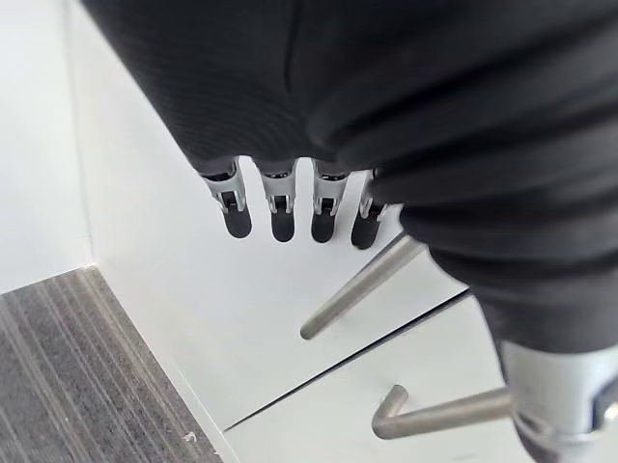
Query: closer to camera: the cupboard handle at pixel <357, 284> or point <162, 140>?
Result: The cupboard handle at pixel <357, 284>.
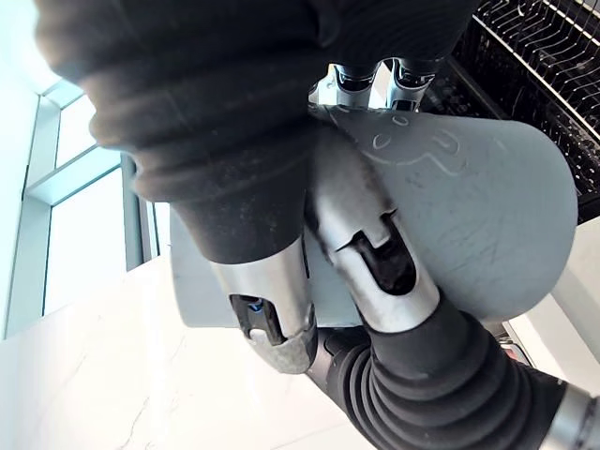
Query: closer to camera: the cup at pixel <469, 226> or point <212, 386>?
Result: The cup at pixel <469, 226>.
